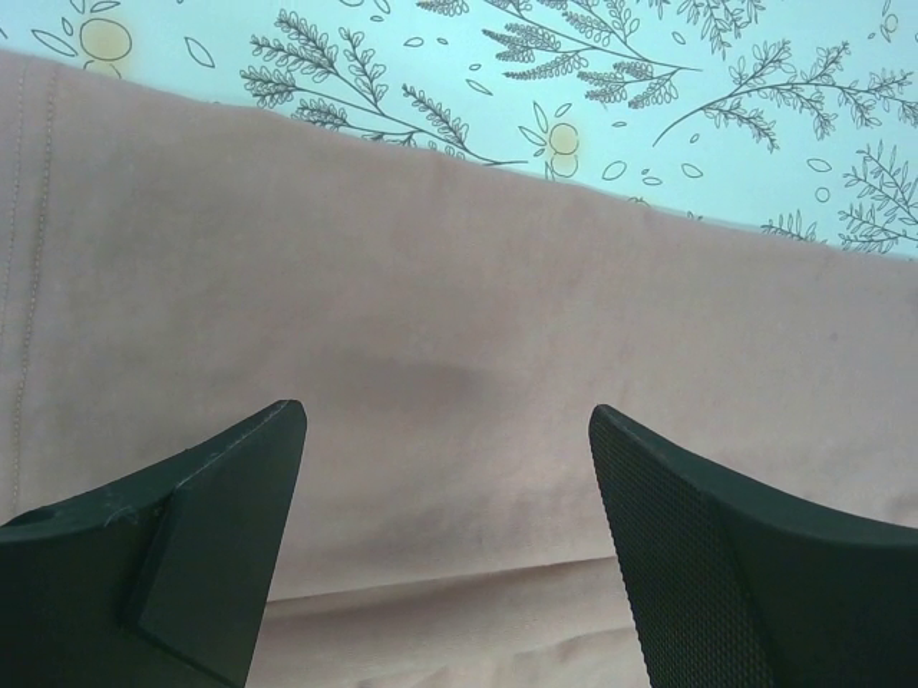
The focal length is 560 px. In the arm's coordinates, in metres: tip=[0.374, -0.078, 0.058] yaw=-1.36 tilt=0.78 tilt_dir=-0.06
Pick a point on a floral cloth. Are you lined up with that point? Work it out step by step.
Floral cloth: pixel (763, 115)
Going straight down, the gripper lands at: (412, 386)
Offset right in the picture ≈ 0.128 m
Offset up in the picture ≈ 0.096 m
Picture right, in the arm's axes = (cos(yaw), sin(yaw)) = (cos(-1.36), sin(-1.36)) = (0.209, -0.978)
Picture up, in the arm's axes = (-sin(yaw), cos(yaw)) = (0.978, 0.209)
Move = offset right × picture right + offset up × picture up = 0.128 × (0.209, -0.978) + 0.096 × (0.978, 0.209) = (0.121, -0.105) m
Target = tip + move = (0.374, -0.078) + (0.121, -0.105) = (0.495, -0.183) m
Length of the move = √(0.121² + (-0.105)²) = 0.160 m
Lined up (within 0.02 m)? 0.160 ≥ 0.02, so no
